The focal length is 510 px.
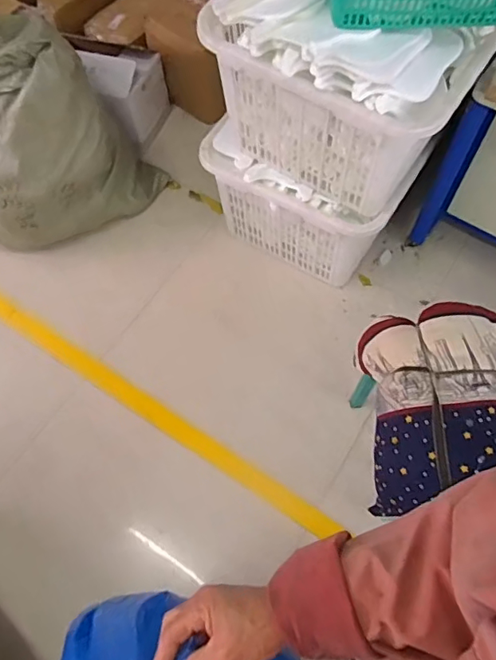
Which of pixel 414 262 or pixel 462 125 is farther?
pixel 414 262

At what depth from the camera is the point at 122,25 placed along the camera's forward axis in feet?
6.08

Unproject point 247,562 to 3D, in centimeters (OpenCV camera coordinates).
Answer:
(0.0, 61.0, 135.7)

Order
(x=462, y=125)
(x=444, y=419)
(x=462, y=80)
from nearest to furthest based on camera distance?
(x=444, y=419) → (x=462, y=80) → (x=462, y=125)

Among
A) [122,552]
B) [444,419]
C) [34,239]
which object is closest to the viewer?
[444,419]

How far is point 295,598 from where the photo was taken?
1.414ft

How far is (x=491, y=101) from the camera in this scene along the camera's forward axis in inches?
43.51

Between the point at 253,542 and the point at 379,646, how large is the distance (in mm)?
982

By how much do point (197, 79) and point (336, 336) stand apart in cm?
110.3

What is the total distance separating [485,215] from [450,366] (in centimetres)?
78.2

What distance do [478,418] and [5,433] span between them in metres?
1.29

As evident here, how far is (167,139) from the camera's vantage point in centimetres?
195.5

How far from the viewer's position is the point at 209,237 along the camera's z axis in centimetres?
176.5

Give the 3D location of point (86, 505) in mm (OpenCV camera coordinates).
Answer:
(-448, 484, 1429)

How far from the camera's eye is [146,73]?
1.71m

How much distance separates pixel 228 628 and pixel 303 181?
1091 millimetres

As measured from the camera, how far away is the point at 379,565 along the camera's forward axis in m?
0.42

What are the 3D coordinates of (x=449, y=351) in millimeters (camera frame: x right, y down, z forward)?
(400, 40, 1005)

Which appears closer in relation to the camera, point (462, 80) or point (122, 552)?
point (462, 80)

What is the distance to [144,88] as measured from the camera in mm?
1694

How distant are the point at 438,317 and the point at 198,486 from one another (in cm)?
80.6

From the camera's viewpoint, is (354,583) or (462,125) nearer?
(354,583)

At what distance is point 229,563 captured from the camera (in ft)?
4.50
